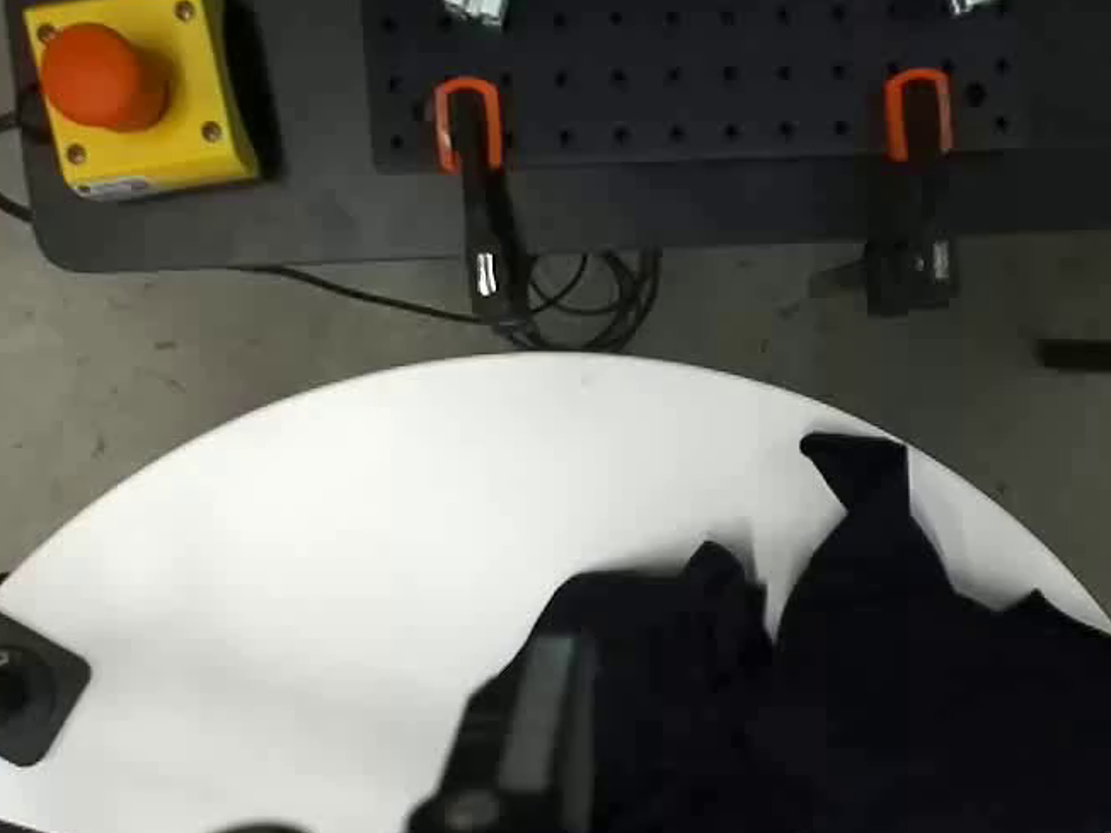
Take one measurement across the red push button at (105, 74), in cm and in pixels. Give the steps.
Actual size ≈ 4.0 cm
Opposite edges: (94, 128), (115, 29)
Size in the image = sqrt((115 - 94)^2 + (128 - 29)^2) = 101 px
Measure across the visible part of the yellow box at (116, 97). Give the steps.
Actual size ≈ 7.7 cm
Opposite edges: (43, 111), (230, 77)
Size in the image = sqrt((230 - 43)^2 + (111 - 77)^2) = 190 px
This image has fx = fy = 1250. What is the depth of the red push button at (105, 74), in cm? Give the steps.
Depth = focal length * actual size / size in the image = 1250 * 4.0 / 101 = 49.5 cm
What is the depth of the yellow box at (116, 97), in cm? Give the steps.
Depth = focal length * actual size / size in the image = 1250 * 7.7 / 190 = 50.7 cm
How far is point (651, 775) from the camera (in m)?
0.781
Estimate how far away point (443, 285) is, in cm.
145.3
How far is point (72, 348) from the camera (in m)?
1.454
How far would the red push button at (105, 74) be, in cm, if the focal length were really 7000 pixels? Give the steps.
Depth = focal length * actual size / size in the image = 7000 * 4.0 / 101 = 277.2 cm
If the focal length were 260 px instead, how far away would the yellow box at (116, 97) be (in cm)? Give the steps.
Depth = focal length * actual size / size in the image = 260 * 7.7 / 190 = 10.5 cm
